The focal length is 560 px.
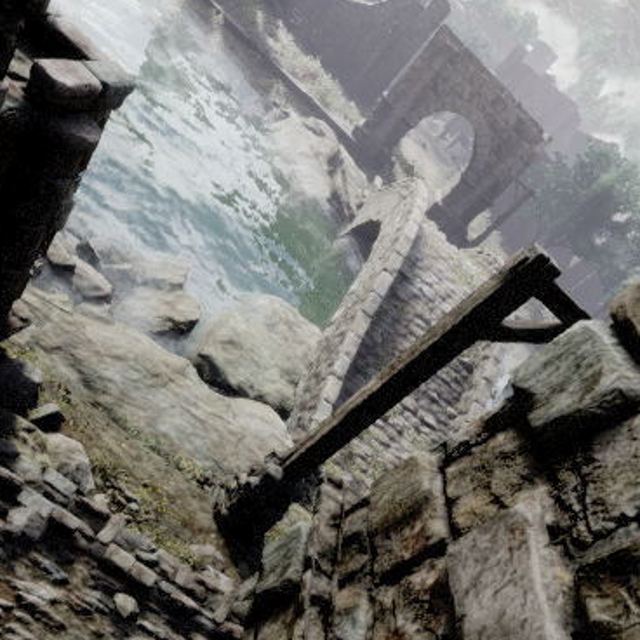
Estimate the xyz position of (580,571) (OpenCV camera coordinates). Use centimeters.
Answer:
(102, 100, 217)

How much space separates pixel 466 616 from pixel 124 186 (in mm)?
15574

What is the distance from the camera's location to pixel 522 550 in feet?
8.09

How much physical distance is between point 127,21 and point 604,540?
26.0m

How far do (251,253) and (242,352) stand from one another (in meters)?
8.49

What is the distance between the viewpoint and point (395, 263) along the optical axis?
1445 centimetres

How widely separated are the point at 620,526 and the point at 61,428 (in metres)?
5.36

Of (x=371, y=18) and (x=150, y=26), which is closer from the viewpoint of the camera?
(x=150, y=26)

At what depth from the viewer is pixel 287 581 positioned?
3.86m

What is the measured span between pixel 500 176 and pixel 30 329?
27.2 metres

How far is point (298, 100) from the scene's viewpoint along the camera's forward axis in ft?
97.5

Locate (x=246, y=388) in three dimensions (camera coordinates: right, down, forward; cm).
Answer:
(-148, 139, 1067)

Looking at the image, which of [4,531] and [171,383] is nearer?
[4,531]

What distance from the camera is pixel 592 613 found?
201cm

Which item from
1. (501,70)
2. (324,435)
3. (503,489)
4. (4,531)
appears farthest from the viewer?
(501,70)

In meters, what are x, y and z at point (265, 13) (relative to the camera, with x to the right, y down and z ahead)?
(-3.31, -16.39, 33.75)

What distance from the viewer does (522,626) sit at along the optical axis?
2.17 meters

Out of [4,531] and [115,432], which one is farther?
[115,432]

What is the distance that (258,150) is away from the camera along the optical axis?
2480 cm

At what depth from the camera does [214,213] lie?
19272 mm

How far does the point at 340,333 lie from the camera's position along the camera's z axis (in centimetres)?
1370

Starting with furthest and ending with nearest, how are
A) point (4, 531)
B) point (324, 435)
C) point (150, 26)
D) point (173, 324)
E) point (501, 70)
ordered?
point (501, 70) > point (150, 26) > point (173, 324) > point (324, 435) > point (4, 531)

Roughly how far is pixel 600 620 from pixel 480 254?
65.4ft
